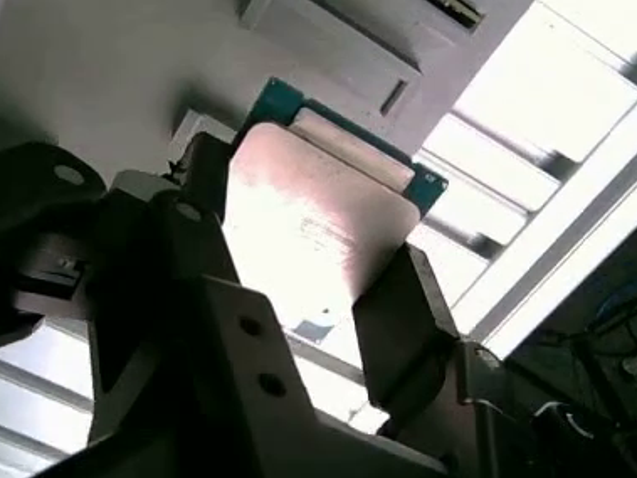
Give the depth of the spot at pixel [505, 340] relative to the camera. In cm, please.
=> 28.6 cm
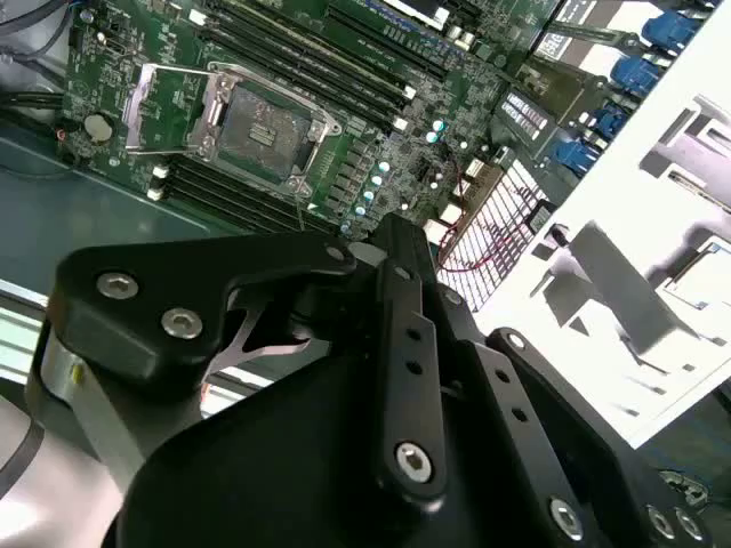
Give the depth of the spot at pixel [671, 153] relative to the camera. In cm, please.
=> 34.8 cm
